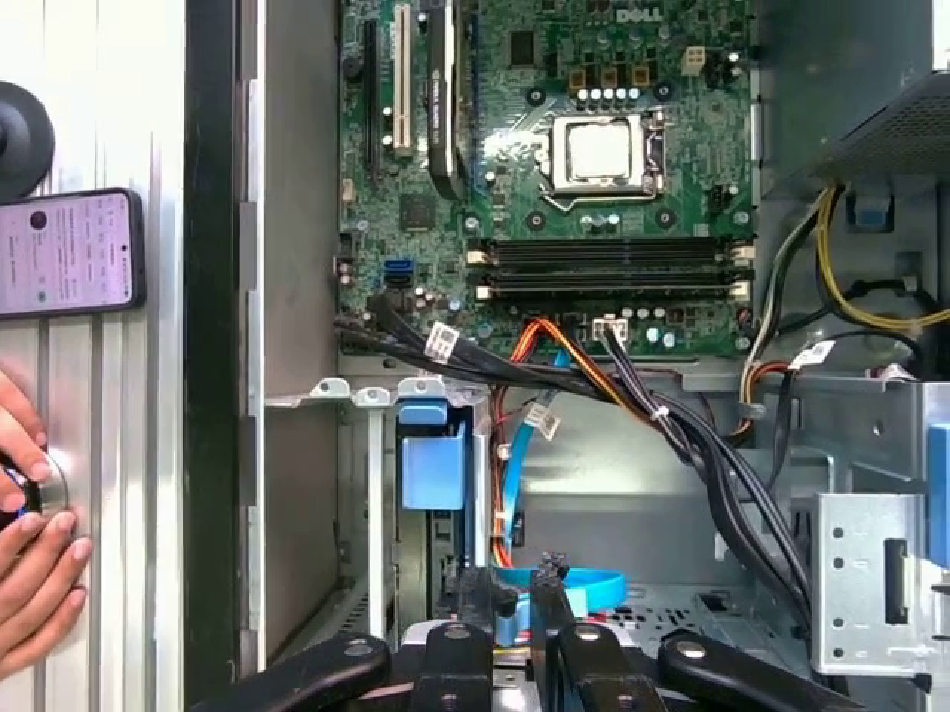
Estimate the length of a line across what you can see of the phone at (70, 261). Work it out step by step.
Real span: about 7.9 cm
Opposite edges: (67, 194), (74, 314)
Span in pixels = sqrt((74 - 67)^2 + (314 - 194)^2) = 120 px
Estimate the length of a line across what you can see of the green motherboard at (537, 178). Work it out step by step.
Real span: about 24.3 cm
Opposite edges: (342, 178), (751, 178)
Span in pixels = 751 - 342 = 409 px
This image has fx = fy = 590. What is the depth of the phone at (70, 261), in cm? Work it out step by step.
Distance from the camera = focal length * real span / span in pixels = 590 * 7.9 / 120 = 38.8 cm
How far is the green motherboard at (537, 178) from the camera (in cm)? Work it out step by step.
Distance from the camera = focal length * real span / span in pixels = 590 * 24.3 / 409 = 35.1 cm
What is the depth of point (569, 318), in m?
0.321
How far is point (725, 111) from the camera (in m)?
0.340
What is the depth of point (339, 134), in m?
0.362
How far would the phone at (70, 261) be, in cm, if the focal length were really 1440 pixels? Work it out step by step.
Distance from the camera = focal length * real span / span in pixels = 1440 * 7.9 / 120 = 94.8 cm
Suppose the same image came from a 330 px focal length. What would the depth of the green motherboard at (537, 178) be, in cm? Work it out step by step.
Distance from the camera = focal length * real span / span in pixels = 330 * 24.3 / 409 = 19.6 cm
